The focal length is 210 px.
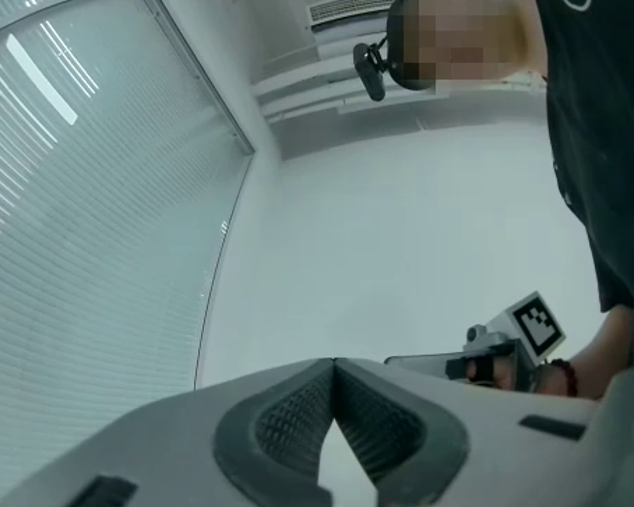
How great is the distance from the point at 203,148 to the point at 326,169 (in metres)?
0.734

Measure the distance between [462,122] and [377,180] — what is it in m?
0.826

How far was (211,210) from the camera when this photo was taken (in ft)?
2.881

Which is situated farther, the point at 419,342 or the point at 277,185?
the point at 277,185

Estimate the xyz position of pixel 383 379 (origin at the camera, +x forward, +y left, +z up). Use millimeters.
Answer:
(74, -26, -50)

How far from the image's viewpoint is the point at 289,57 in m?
1.184

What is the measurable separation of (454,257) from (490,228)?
24.8 centimetres

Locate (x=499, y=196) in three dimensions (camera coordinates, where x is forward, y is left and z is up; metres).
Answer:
(0.835, -0.918, 0.292)

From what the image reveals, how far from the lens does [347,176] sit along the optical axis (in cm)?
120.3

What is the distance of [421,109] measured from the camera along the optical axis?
51.14 inches

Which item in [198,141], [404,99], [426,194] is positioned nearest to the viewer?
[198,141]

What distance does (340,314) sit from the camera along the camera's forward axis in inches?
34.04

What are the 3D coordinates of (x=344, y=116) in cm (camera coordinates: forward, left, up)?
(153.1, -21.3, 112.1)

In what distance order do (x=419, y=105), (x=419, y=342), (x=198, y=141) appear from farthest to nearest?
(x=419, y=105)
(x=198, y=141)
(x=419, y=342)

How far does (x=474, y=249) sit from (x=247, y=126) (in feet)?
4.603

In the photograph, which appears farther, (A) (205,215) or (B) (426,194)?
(B) (426,194)

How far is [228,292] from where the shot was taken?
0.886 metres

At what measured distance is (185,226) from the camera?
74.0cm

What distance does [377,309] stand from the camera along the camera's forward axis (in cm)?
82.3

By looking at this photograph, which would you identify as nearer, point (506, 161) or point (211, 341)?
point (211, 341)

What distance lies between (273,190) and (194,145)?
611 mm

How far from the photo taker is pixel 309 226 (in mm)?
1125

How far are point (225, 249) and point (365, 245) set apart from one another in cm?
64.0
